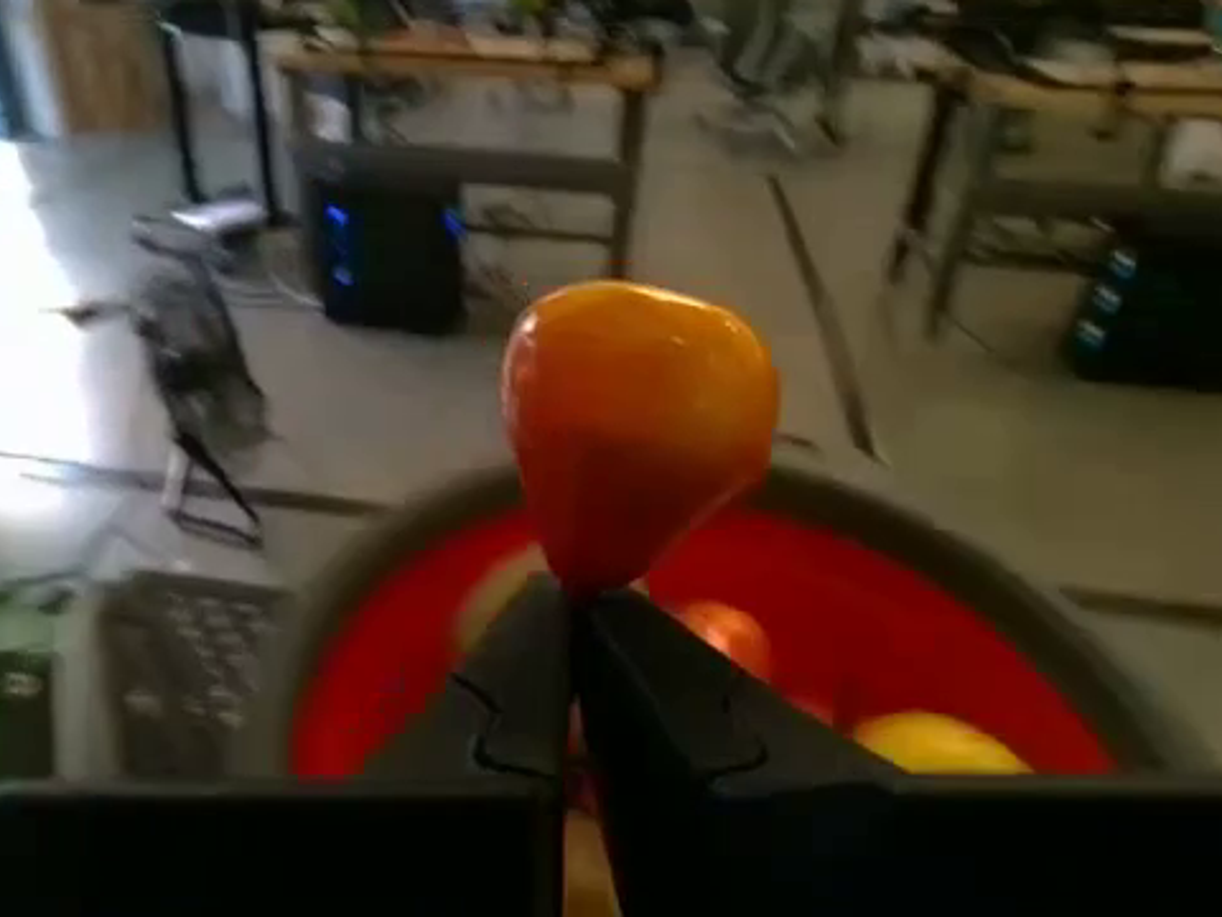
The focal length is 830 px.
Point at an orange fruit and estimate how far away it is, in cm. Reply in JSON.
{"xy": [640, 439], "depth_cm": 8.9}
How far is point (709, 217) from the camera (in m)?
4.339
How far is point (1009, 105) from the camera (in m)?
2.735
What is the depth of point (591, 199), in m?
3.525
